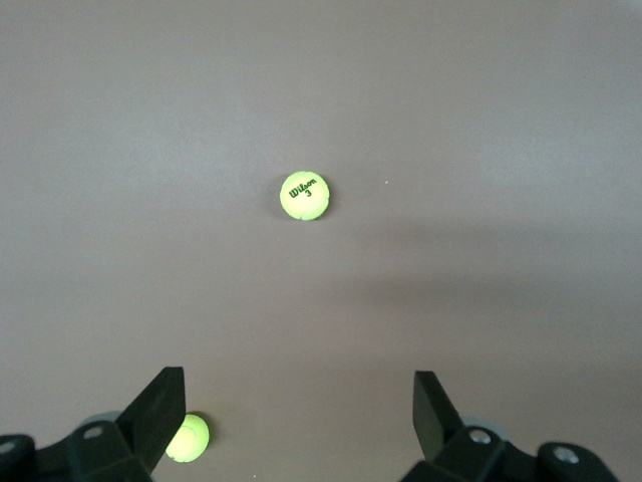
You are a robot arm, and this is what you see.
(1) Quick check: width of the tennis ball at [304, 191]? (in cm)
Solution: Approx. 6.8 cm
